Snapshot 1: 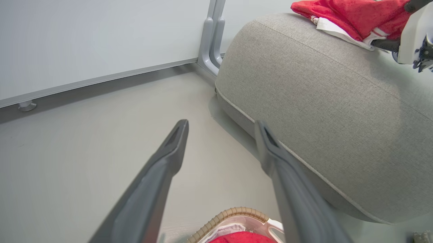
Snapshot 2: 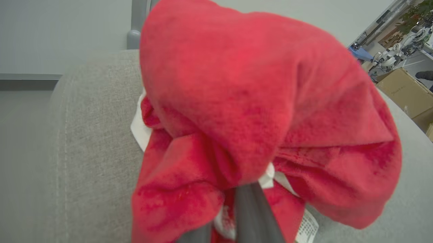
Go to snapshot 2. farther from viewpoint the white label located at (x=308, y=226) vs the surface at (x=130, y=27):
The surface at (x=130, y=27).
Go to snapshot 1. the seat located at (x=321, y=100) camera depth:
31.6 centimeters.
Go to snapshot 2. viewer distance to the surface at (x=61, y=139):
14.5 centimeters.
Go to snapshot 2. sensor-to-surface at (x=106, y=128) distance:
14.4 centimeters.
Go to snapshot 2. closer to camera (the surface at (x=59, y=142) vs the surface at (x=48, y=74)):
The surface at (x=59, y=142).
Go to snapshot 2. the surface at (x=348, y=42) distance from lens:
78.6 centimeters.
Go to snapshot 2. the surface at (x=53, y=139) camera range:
14.8 centimeters.
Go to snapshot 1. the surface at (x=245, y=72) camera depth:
40.6 centimeters.
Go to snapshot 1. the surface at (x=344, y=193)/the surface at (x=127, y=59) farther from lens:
The surface at (x=127, y=59).
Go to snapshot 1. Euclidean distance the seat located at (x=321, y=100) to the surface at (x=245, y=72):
17.8 centimeters.
